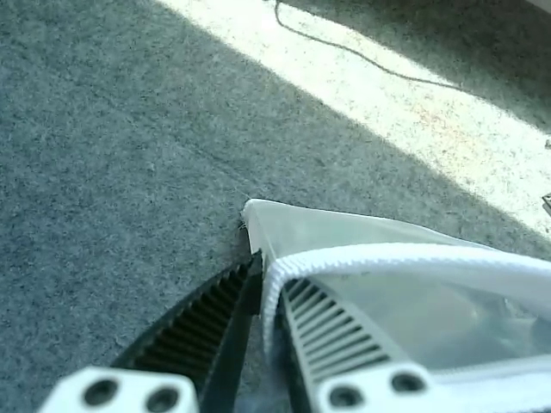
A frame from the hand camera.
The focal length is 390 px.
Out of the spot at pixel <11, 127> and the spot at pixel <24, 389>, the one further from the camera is the spot at pixel <11, 127>.
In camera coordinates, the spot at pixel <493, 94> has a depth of 35.2 centimeters.
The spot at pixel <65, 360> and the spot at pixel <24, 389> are 3.2 centimeters apart.
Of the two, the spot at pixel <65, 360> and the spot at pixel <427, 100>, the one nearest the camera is the spot at pixel <65, 360>.
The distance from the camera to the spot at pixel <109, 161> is 31.0 centimeters.
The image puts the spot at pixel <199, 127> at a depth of 32.3 centimeters.
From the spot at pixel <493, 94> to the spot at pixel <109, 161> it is 33.8 centimeters.
